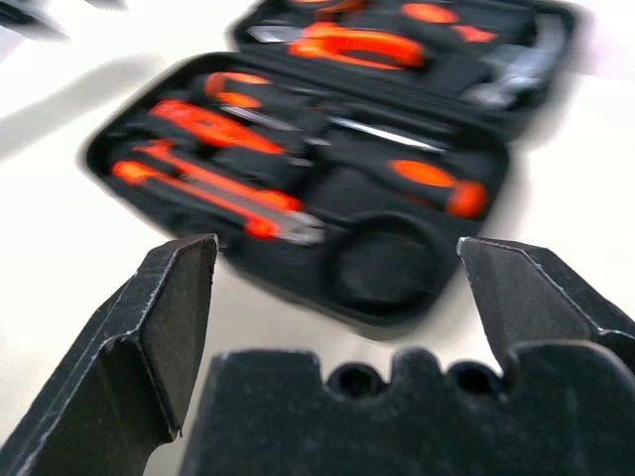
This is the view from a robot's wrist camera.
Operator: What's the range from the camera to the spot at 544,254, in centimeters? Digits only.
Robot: 7.4
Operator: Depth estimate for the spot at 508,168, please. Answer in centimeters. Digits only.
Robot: 19.8
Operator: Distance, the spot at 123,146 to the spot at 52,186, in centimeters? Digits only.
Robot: 6.0
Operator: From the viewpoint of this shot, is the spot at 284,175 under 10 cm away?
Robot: No.
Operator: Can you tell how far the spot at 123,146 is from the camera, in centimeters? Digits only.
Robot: 26.2
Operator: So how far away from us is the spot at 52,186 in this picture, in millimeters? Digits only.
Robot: 268
